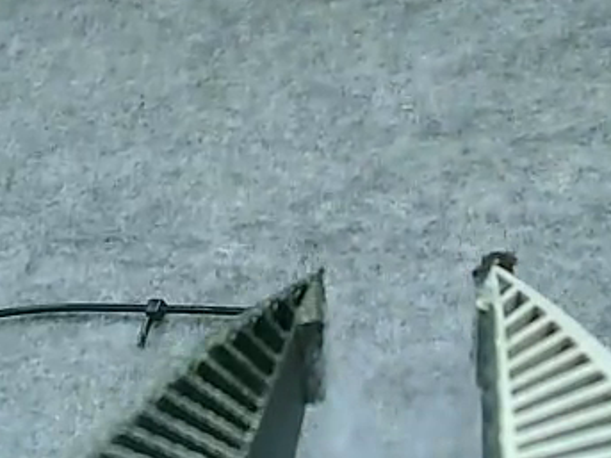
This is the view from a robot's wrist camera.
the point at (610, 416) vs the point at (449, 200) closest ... The point at (610, 416).
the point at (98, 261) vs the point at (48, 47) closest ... The point at (98, 261).
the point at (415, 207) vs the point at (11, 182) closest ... The point at (415, 207).
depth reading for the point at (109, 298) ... 23 cm.
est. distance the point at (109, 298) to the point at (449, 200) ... 10 cm.
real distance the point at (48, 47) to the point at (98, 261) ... 9 cm.
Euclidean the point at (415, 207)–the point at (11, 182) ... 13 cm.
